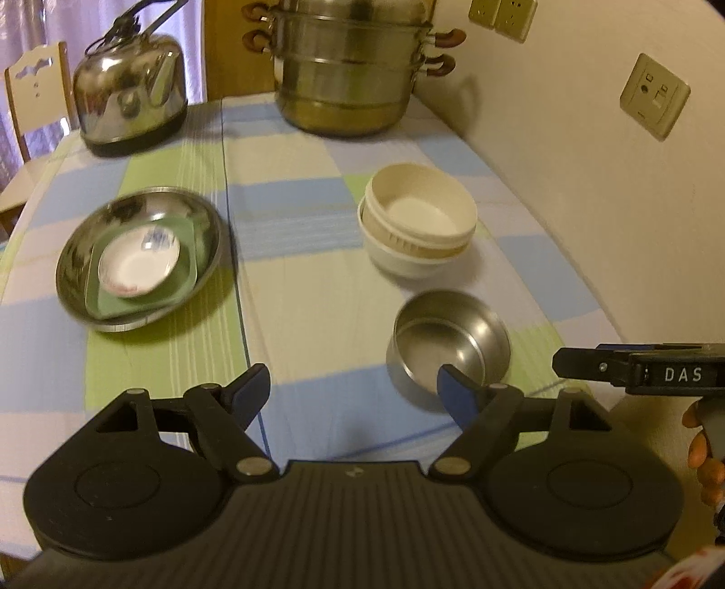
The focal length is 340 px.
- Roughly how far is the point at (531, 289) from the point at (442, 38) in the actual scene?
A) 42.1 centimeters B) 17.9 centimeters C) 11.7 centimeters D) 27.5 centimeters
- A) 42.1 centimeters
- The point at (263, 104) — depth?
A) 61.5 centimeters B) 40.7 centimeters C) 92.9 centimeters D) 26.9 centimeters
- A) 61.5 centimeters
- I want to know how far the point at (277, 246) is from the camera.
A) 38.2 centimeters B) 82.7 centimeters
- A) 38.2 centimeters
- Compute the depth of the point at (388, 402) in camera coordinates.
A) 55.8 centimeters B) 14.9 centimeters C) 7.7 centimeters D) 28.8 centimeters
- D) 28.8 centimeters
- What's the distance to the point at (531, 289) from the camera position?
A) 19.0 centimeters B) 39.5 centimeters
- B) 39.5 centimeters
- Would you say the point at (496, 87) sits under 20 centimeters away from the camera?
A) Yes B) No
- B) No
